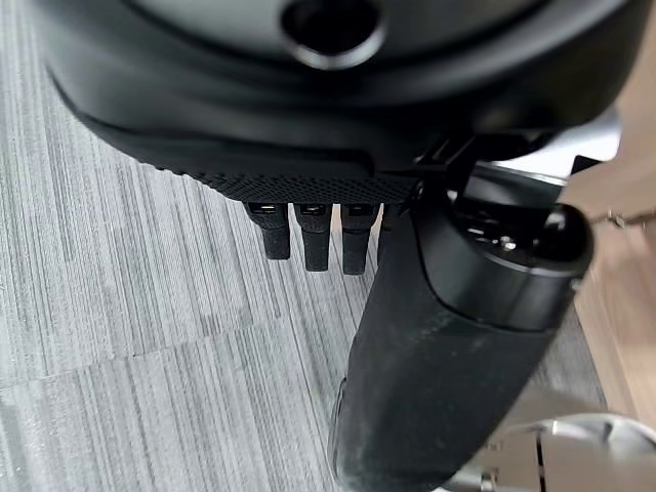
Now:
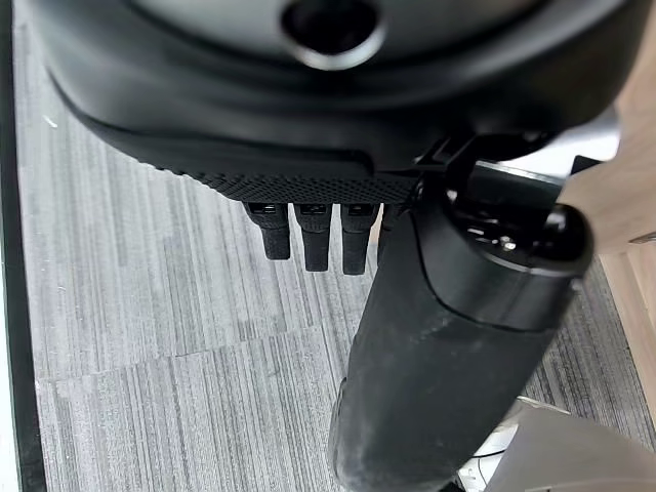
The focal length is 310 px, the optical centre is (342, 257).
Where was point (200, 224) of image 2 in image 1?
[155, 215]
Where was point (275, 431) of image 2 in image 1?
[244, 425]
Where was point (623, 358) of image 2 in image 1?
[576, 335]
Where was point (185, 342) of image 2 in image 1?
[142, 340]
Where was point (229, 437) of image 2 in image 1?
[195, 435]
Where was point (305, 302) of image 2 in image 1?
[272, 293]
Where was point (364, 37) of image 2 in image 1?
on the gripper
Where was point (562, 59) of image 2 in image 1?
on the gripper
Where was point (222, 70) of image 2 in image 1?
on the gripper
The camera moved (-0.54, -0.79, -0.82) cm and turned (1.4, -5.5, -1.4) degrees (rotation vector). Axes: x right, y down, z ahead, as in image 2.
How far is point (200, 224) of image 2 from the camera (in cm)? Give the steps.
Same point in image 1: (155, 215)
Lens distortion: small
Corrected for the turn = (155, 215) rotated by (-1.4, 5.5, 1.4) degrees = (195, 221)
Parallax in x = 195 − 200 = -5 px, too small to triangulate
Depth by eye ≈ 65.7 cm
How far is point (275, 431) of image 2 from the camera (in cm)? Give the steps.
Same point in image 1: (244, 425)
Lens distortion: small
Corrected for the turn = (244, 425) rotated by (-1.4, 5.5, 1.4) degrees = (271, 428)
Parallax in x = 271 − 275 = -4 px, too small to triangulate
Depth by eye ≈ 56.8 cm
